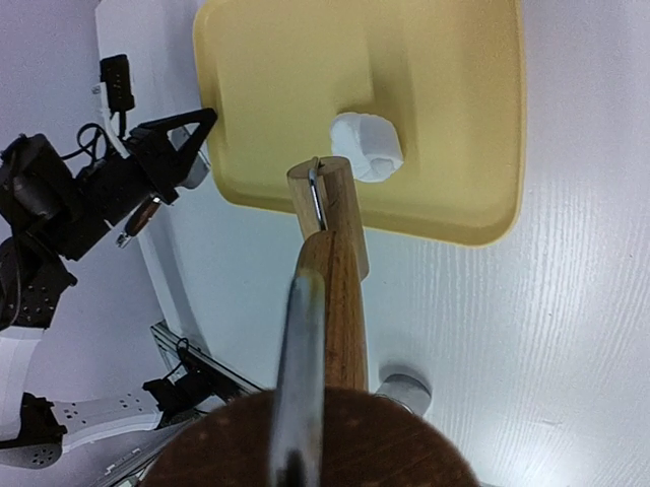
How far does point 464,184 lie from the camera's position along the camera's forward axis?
0.219 meters

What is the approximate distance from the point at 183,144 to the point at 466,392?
0.370m

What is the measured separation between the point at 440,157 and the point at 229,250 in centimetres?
29.5

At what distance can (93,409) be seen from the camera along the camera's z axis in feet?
1.331

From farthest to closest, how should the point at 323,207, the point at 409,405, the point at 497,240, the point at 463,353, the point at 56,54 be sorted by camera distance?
the point at 56,54 → the point at 409,405 → the point at 463,353 → the point at 497,240 → the point at 323,207

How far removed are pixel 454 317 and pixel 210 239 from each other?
1.062 feet

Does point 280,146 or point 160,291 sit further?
point 160,291

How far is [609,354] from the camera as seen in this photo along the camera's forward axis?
0.184 meters

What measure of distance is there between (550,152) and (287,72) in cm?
21.4

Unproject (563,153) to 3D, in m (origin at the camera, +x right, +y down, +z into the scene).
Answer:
(0.148, -0.054, 0.170)

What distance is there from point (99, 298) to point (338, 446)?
2.382 ft

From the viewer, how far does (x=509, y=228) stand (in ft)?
0.679

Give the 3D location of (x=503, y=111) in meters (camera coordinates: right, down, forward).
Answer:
(0.114, -0.082, 0.184)

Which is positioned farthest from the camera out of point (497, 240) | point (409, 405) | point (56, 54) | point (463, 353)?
point (56, 54)

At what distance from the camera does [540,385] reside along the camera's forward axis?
0.229 metres

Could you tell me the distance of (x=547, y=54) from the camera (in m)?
0.152

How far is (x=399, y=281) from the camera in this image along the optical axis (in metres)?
0.285

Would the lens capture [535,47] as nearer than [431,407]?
Yes

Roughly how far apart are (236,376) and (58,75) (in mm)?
652

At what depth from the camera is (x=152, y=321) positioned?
723mm

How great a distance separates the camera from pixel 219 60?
317mm

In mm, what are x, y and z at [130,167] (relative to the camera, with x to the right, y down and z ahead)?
(-173, -71, 288)
